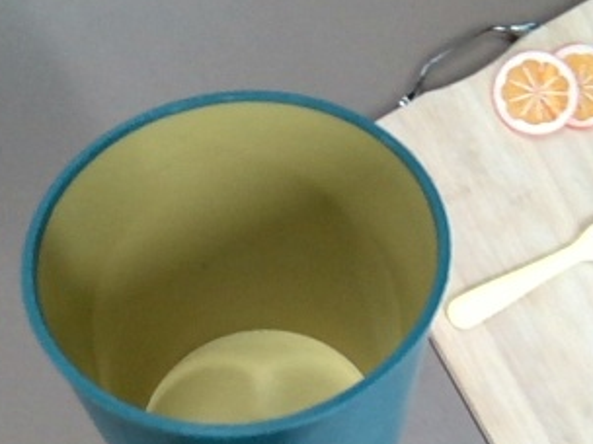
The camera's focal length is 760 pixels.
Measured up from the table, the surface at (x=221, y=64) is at 0.00 m.
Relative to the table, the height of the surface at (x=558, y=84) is 0.02 m.
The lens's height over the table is 0.53 m.
